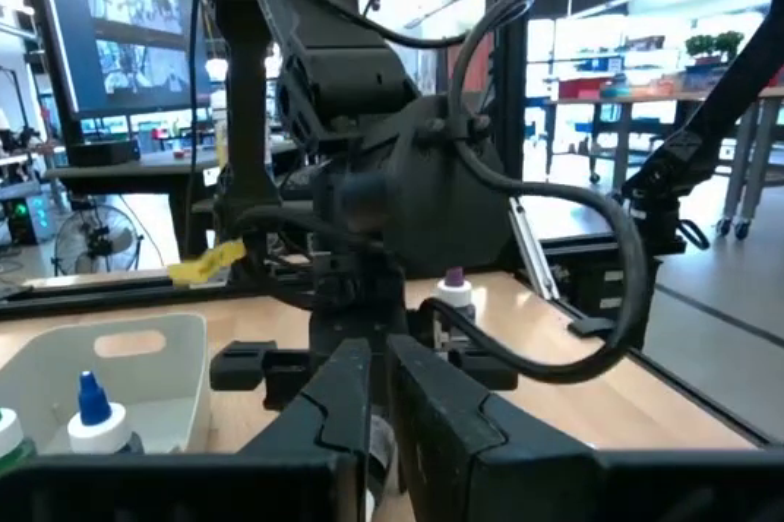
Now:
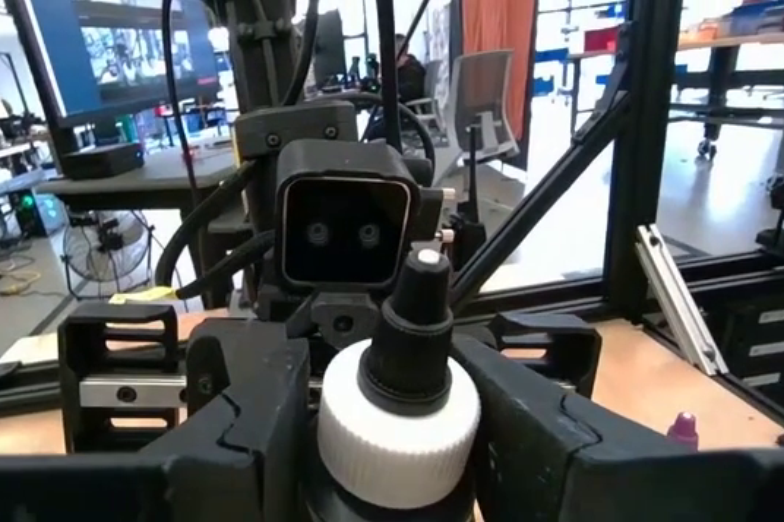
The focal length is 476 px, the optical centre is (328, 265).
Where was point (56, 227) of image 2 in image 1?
[47, 237]
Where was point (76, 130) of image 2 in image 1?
[84, 127]
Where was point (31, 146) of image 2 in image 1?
[28, 158]
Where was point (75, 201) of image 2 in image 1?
[79, 184]
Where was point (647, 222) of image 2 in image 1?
[516, 196]
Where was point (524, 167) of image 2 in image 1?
hidden
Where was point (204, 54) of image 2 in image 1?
[199, 73]
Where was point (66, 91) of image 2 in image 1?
[79, 91]
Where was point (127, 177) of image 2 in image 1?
[127, 166]
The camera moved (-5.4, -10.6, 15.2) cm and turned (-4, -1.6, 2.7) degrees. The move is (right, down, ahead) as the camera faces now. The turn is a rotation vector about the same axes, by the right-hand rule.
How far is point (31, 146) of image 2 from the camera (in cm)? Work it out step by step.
In image 1: (28, 158)
Lens distortion: small
Corrected for the turn = (28, 158) rotated by (4, 1.6, -2.7) degrees = (36, 139)
Shift in y = 139 − 146 = -7 px, too small to triangulate
Depth ≈ 420.0 cm
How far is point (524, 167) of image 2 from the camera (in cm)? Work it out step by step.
In image 1: hidden, so can't triangulate
Depth ≈ 363.6 cm
